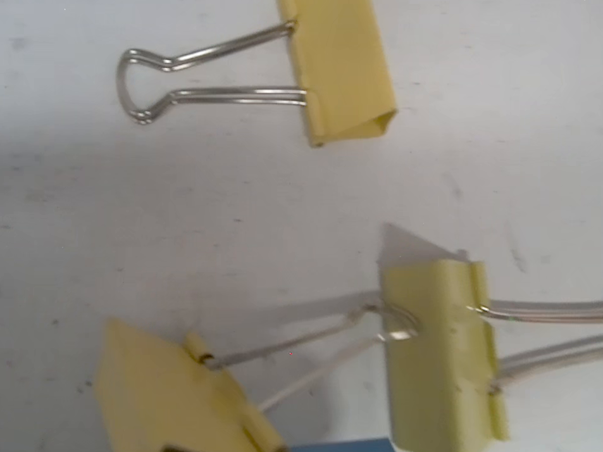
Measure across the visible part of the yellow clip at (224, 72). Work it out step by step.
Actual span ~ 7.8 cm
Edge pixels: (119, 98), (379, 35)
Apparent span = sqrt((379 - 119)**2 + (98 - 35)**2) = 268 px
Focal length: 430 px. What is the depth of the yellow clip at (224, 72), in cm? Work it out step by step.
Distance = focal length * actual span / apparent span = 430 * 7.8 / 268 = 12.5 cm
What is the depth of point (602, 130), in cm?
15.8
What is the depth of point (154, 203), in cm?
12.4
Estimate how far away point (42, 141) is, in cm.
12.1
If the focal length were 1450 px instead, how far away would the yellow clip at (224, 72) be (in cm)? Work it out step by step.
Distance = focal length * actual span / apparent span = 1450 * 7.8 / 268 = 42.2 cm
